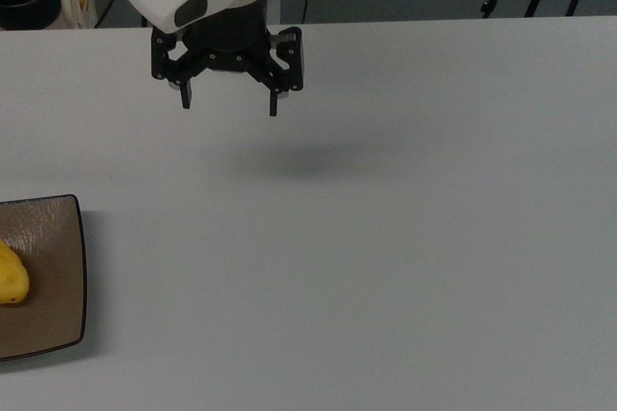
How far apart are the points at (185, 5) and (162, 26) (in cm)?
2.5
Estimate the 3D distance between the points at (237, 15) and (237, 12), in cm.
0.3
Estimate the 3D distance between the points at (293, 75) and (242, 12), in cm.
10.4
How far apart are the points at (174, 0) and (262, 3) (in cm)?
9.8
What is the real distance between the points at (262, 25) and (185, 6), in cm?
10.6
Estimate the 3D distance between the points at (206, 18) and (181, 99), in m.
0.14
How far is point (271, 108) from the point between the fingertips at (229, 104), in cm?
4.9
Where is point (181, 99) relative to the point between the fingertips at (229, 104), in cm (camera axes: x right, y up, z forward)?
-4.9, 0.1, -1.8
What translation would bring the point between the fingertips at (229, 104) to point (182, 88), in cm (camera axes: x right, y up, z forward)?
-4.6, 0.8, -3.3
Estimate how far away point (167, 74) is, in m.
0.71
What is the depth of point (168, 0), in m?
0.55
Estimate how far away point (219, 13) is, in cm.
59.3
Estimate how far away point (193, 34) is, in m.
0.63
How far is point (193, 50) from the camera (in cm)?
67.0
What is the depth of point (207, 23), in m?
0.60
